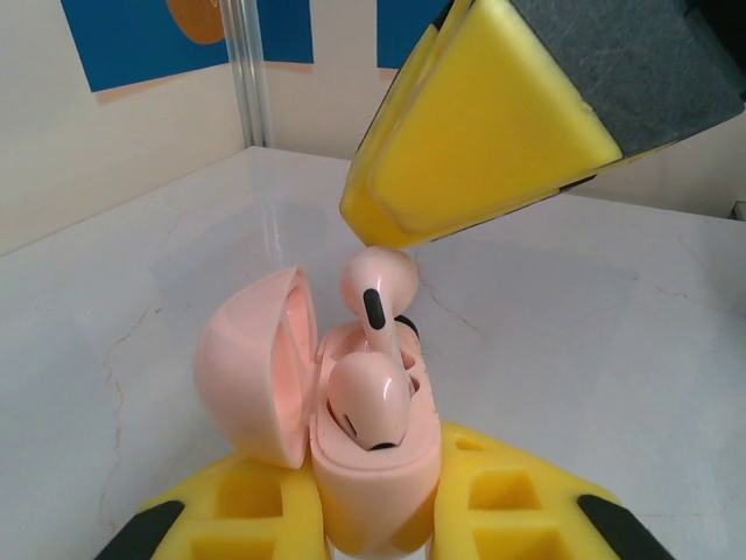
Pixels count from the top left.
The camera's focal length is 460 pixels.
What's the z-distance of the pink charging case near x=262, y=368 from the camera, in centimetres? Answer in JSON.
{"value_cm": 7}
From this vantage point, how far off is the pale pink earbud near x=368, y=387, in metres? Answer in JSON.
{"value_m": 0.07}
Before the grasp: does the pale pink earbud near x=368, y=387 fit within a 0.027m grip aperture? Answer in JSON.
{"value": true}
